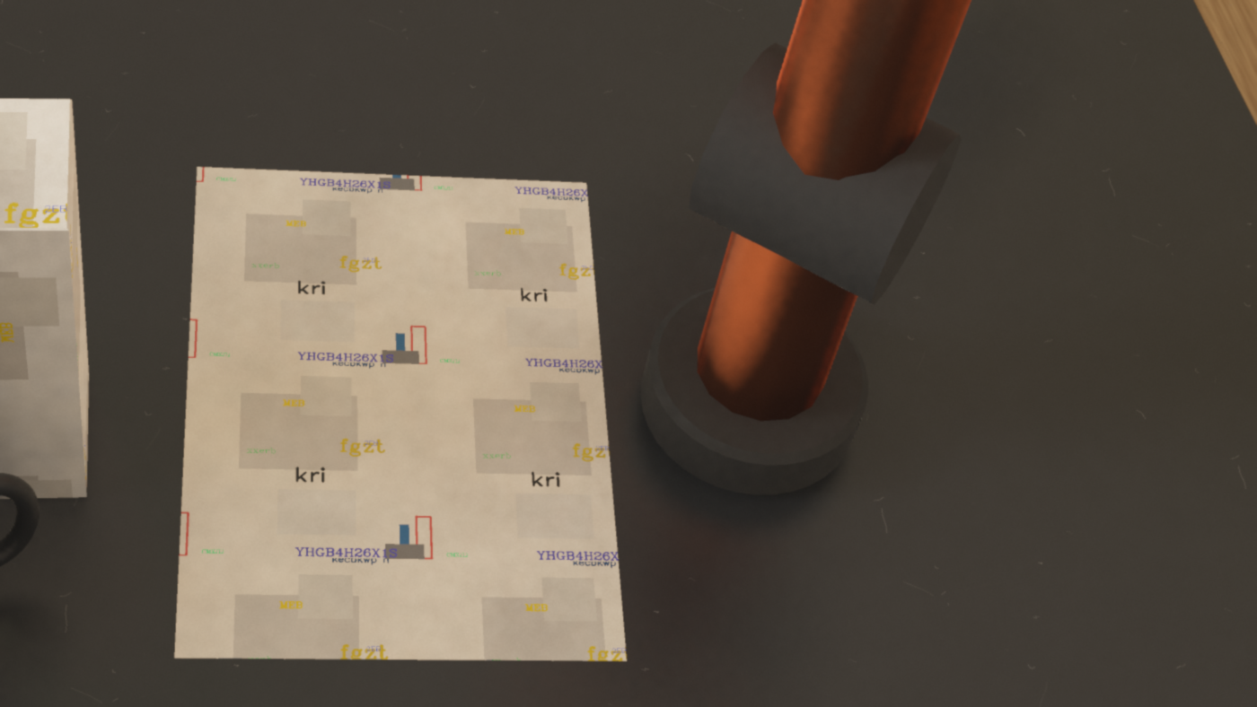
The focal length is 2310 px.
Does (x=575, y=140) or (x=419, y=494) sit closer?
(x=419, y=494)

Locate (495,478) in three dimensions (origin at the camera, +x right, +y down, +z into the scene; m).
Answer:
(-0.066, 0.062, 1.143)

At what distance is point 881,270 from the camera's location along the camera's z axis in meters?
1.009

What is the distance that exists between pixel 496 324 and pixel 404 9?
0.753 ft

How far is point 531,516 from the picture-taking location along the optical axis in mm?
1133

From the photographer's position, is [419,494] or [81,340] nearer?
[81,340]

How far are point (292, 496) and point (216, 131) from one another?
0.238 meters

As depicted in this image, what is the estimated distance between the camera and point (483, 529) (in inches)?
44.25

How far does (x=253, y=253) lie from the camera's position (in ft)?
3.949

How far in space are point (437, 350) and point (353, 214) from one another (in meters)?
0.098

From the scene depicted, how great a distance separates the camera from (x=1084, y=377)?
1.238m

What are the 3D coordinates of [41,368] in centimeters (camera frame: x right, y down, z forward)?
(-25.8, 0.7, 101.5)

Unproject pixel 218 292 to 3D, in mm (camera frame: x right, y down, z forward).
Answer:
(-210, -31, 1185)

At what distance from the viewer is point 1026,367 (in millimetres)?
1236

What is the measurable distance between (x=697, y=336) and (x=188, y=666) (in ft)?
0.994

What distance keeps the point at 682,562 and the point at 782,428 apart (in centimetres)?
8.3

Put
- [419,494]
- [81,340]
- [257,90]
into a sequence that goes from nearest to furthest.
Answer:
1. [81,340]
2. [419,494]
3. [257,90]

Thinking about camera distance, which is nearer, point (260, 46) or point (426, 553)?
point (426, 553)

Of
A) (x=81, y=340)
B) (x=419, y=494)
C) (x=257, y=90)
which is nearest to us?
(x=81, y=340)

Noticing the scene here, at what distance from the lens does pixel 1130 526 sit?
1184 millimetres

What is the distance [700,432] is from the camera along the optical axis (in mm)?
1136

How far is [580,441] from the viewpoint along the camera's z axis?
3.817ft

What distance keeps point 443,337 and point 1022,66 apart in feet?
1.347
